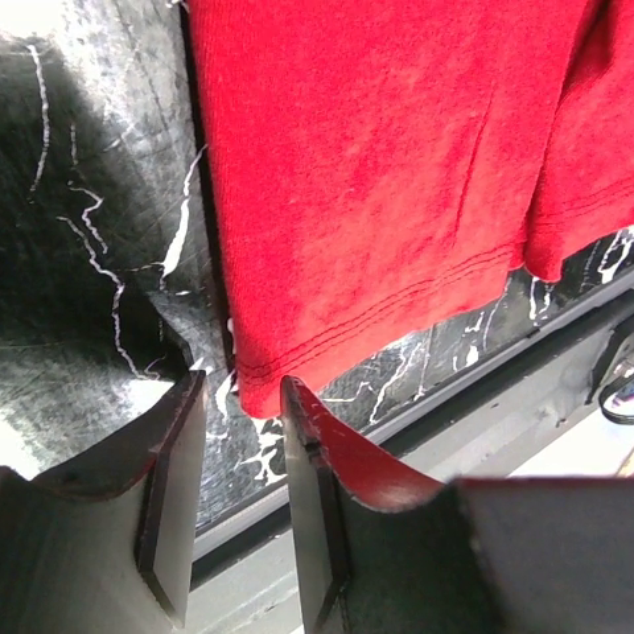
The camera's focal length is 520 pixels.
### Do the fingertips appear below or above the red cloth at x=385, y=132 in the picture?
Below.

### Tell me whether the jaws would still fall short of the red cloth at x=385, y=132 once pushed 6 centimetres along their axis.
Nope.

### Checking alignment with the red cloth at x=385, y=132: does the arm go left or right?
right

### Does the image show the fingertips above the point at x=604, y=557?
Yep.

